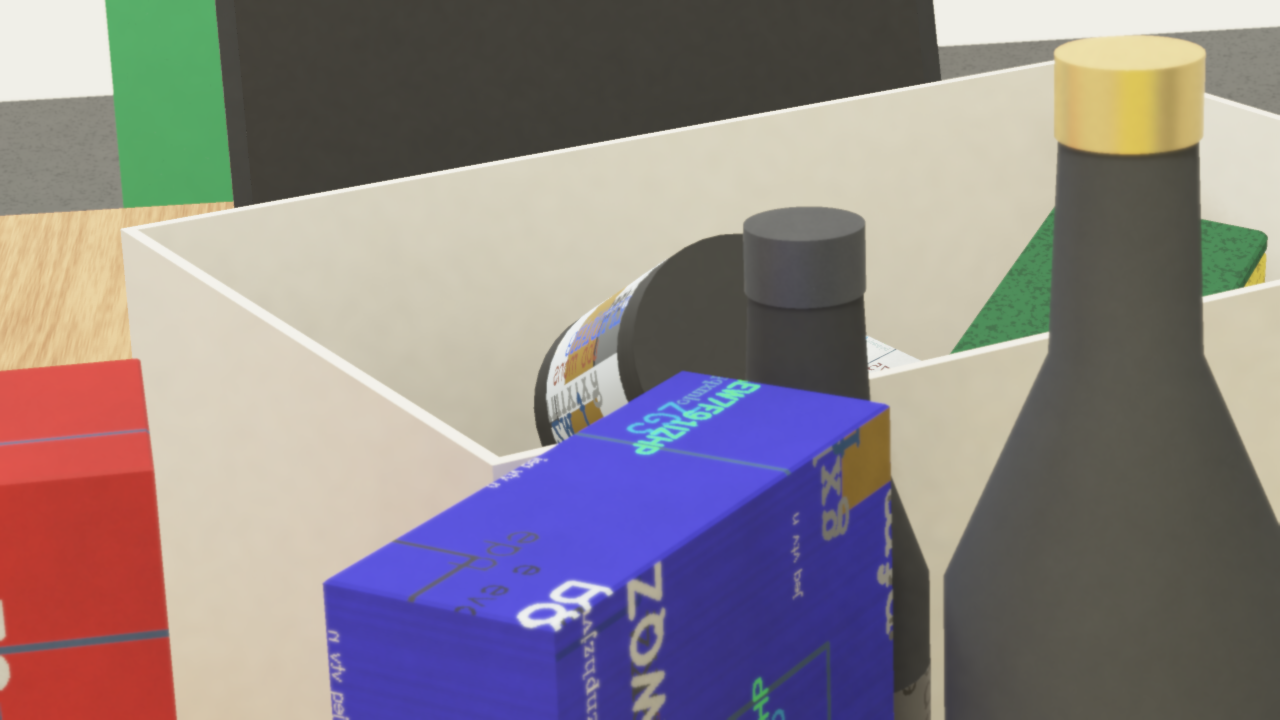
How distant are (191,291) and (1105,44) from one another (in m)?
0.401

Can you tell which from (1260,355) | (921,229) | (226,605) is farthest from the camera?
(921,229)

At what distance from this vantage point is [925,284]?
1.185 meters

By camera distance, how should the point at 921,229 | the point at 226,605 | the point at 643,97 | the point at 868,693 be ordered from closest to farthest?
the point at 868,693, the point at 226,605, the point at 921,229, the point at 643,97

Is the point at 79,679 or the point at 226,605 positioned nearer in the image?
the point at 79,679

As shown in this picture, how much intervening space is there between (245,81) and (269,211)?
519 millimetres

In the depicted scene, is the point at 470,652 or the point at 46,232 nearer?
the point at 470,652

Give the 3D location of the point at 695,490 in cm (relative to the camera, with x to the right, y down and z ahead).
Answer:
(1.2, 2.8, 69.8)

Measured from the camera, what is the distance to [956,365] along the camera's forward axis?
0.874m

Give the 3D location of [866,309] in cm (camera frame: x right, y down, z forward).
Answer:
(8.3, -1.8, 117.4)

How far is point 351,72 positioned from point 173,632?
21.82 inches

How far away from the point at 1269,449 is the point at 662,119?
0.679 m

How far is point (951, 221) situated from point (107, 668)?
550 millimetres

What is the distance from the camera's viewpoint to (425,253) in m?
1.077

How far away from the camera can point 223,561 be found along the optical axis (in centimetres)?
99.8

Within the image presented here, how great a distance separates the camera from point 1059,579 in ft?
2.139

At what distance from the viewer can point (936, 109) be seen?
1166 millimetres

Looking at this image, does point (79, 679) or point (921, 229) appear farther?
point (921, 229)

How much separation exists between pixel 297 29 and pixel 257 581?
2.053 feet

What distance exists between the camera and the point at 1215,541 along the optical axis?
651mm

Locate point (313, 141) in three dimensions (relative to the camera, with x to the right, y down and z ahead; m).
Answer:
(-0.158, -0.106, 1.554)

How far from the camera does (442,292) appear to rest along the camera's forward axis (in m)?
1.084

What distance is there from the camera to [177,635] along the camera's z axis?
1051mm
